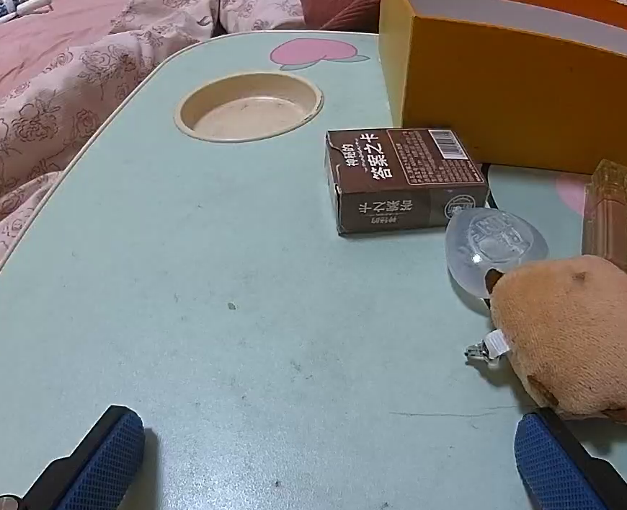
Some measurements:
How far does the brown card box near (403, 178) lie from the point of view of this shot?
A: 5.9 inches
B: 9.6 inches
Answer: A
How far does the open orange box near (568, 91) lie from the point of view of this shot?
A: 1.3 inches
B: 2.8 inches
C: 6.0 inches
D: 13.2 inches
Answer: C
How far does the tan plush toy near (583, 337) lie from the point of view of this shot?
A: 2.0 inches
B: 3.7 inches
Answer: B
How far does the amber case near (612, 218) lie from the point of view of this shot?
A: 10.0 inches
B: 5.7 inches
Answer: B
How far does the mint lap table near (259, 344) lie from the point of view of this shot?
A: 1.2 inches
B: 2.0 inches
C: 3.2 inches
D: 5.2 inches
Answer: D
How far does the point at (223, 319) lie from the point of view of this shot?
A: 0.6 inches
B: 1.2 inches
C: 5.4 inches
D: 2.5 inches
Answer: C
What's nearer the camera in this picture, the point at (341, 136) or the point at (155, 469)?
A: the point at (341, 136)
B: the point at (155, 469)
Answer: B
